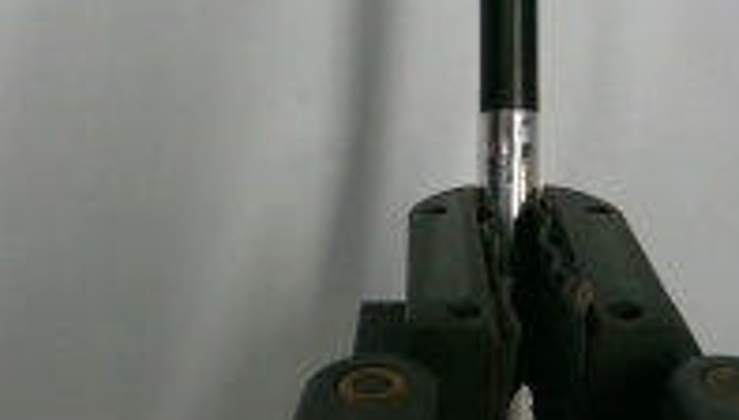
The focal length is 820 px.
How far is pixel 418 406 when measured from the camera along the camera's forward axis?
68mm

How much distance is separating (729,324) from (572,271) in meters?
0.087

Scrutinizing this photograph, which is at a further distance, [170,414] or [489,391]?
[170,414]

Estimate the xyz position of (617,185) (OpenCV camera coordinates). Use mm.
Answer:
(48, -5, 153)

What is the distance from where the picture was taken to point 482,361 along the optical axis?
0.247ft

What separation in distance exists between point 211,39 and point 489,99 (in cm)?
7.8

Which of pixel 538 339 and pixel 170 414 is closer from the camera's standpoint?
pixel 538 339

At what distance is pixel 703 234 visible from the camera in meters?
0.153

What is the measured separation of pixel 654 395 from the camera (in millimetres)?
74

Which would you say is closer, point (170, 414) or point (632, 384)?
point (632, 384)

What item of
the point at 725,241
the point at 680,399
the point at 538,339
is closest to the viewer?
the point at 680,399

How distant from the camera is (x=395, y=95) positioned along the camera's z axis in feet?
0.504

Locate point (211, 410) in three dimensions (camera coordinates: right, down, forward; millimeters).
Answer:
(-30, 38, 157)

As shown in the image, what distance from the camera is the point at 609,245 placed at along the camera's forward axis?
0.282ft

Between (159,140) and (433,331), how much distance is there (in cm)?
9.4

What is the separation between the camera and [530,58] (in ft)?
0.299

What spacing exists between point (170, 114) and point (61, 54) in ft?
0.074

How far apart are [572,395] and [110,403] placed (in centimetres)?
10.7

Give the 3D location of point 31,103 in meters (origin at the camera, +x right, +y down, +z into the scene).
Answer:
(-0.062, -0.020, 0.156)

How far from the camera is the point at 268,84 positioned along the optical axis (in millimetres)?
154

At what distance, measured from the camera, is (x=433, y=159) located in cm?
15.4

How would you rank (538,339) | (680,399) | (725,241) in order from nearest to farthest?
(680,399)
(538,339)
(725,241)

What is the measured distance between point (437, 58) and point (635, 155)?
0.042m
